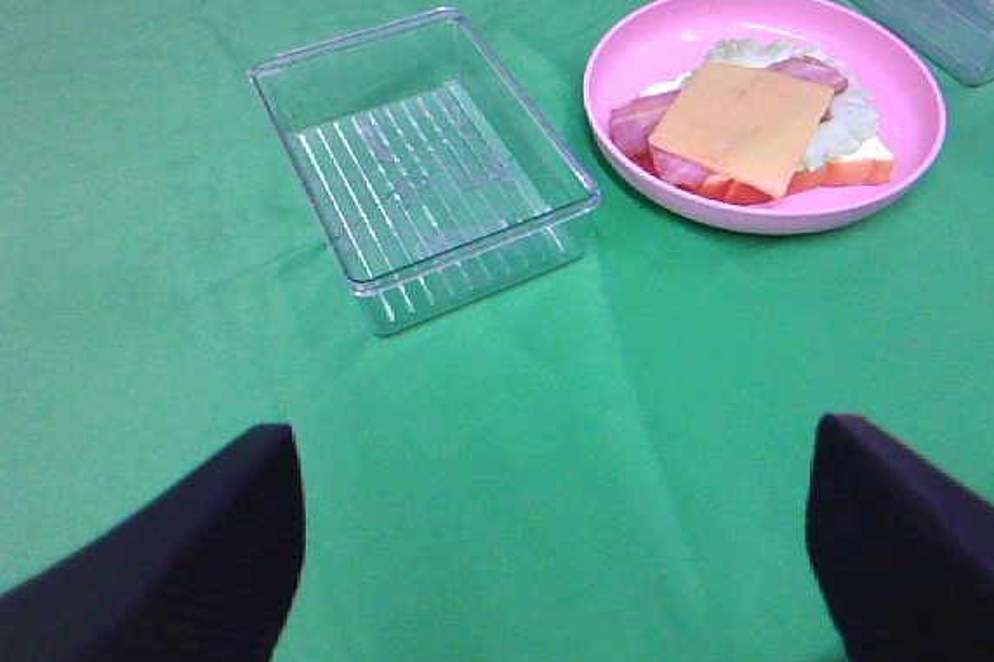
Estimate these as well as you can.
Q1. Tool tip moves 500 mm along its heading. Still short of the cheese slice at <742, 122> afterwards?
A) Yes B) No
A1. B)

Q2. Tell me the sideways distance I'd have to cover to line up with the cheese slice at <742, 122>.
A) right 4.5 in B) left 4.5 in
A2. A)

